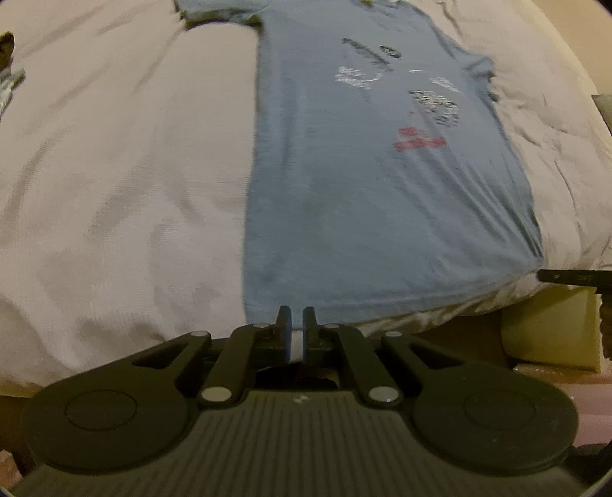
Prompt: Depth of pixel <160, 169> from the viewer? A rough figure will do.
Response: 8 in.

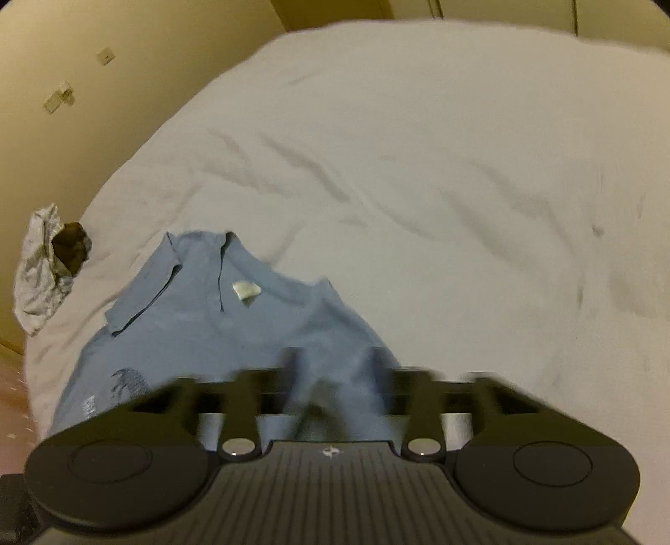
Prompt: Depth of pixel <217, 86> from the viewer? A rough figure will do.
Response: 29 in.

